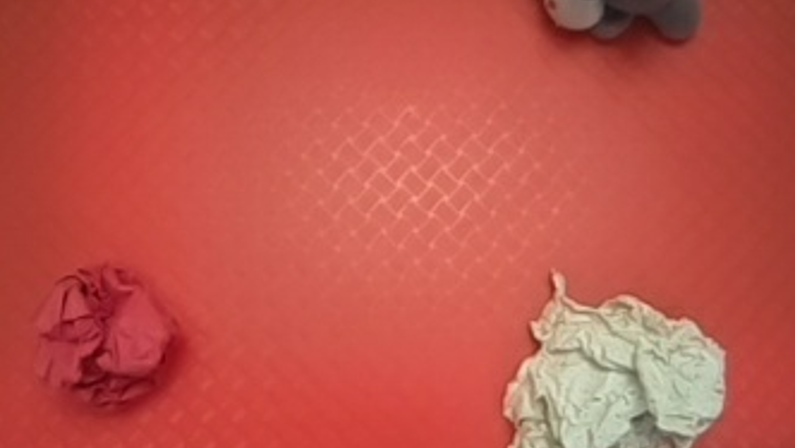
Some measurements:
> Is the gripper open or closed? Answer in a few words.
can't tell, gripper not visible
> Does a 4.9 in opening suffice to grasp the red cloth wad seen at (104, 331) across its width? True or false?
true
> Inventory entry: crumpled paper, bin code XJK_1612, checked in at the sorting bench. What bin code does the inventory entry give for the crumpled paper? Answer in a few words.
XJK_1612
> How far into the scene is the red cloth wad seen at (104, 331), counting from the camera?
It's roughly 11.6 in from the lens.
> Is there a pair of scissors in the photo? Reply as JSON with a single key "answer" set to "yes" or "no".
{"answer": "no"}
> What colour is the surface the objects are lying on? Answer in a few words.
red
